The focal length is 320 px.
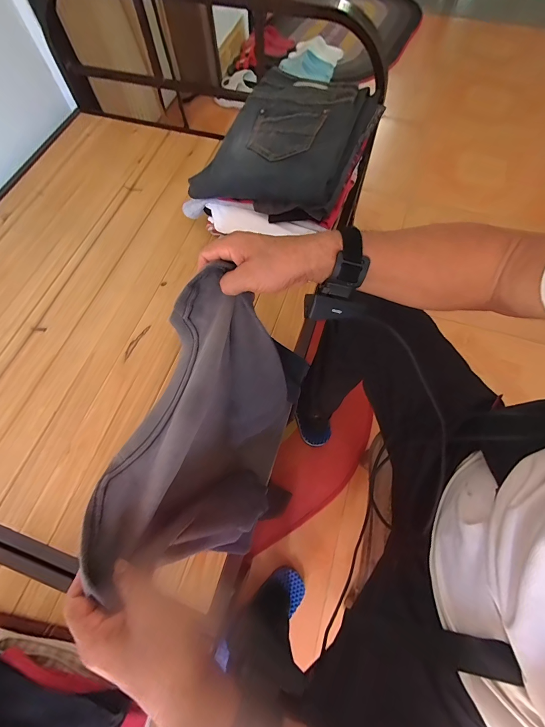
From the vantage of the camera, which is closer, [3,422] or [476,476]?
[476,476]

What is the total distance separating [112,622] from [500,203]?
170.3cm

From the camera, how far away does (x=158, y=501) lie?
1.080 ft

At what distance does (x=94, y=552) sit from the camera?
0.291 metres

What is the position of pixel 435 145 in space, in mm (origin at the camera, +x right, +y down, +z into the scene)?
(697, -929, 1365)

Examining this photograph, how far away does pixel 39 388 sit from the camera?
0.553 metres

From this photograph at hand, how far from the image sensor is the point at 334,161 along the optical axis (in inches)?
21.06

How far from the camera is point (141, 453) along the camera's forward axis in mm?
346

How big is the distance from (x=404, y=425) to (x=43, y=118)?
1170mm

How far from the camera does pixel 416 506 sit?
1.384 feet

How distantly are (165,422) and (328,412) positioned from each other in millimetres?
492

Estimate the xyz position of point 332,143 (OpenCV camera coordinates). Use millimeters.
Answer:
(102, -372, 540)

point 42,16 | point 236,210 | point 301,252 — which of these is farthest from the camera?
point 42,16

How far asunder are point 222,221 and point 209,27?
4.068 feet

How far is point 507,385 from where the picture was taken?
101.0 cm

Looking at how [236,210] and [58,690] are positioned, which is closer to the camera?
[58,690]

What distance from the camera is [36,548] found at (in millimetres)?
453

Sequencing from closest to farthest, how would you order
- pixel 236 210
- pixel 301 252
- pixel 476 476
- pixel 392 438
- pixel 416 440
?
pixel 301 252 → pixel 476 476 → pixel 416 440 → pixel 392 438 → pixel 236 210

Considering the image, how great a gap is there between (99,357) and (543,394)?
3.957 feet

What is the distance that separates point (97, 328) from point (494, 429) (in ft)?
2.093

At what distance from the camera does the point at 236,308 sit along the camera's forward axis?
15.52 inches

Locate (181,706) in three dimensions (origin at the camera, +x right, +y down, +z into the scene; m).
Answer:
(-0.065, 0.246, 0.229)

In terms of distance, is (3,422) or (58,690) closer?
(58,690)
